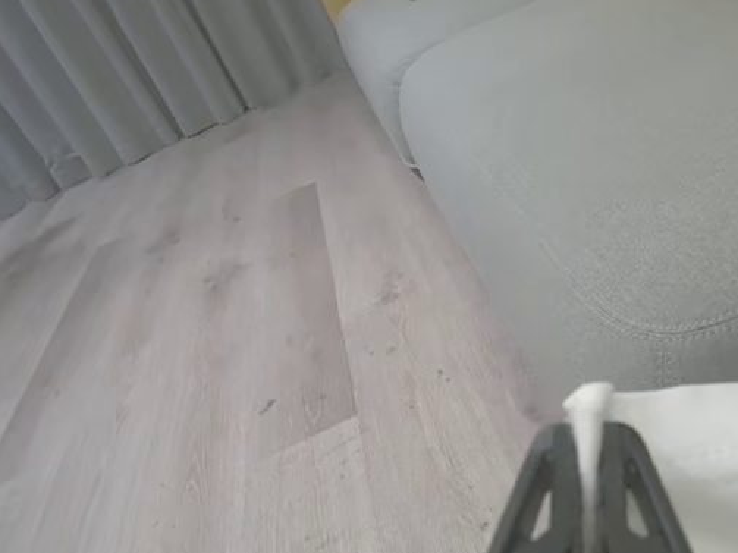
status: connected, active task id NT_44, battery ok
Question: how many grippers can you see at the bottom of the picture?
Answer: there's one gripper.

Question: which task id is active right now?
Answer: the active task id is NT_44.

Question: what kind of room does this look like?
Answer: it looks like a living room with a sofa beside a pale wood floor.

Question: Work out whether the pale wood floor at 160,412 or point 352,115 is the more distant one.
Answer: Point 352,115.

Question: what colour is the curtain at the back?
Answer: grey

